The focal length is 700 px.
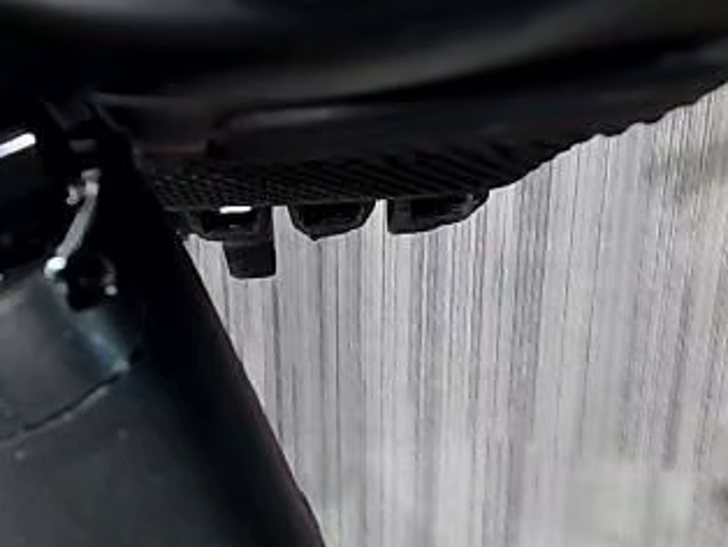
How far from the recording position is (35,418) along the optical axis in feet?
0.230

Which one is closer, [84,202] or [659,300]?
[84,202]

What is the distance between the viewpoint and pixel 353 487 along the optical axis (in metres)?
0.843

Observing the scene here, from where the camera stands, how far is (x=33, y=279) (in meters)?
0.067

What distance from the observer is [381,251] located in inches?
30.87

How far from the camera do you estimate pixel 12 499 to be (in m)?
0.071

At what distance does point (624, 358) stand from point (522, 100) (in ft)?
2.073

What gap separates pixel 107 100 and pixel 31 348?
2.7 centimetres

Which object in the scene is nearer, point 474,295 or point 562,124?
point 562,124

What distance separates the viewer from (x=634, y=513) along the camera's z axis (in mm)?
663

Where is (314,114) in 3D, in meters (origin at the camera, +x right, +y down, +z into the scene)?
(-0.005, -0.014, 0.067)

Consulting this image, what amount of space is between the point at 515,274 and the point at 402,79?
654mm

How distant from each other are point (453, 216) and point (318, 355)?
2.420ft

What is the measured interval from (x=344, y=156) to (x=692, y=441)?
640 millimetres

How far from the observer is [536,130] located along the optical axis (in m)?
0.073

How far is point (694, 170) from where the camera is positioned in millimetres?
614

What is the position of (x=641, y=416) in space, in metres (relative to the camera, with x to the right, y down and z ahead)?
(0.240, 0.129, 0.654)

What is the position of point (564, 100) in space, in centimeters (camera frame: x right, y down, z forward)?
(1.7, -1.5, 6.8)

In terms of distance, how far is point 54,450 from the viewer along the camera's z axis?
7.2cm

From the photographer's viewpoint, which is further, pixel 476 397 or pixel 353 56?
pixel 476 397
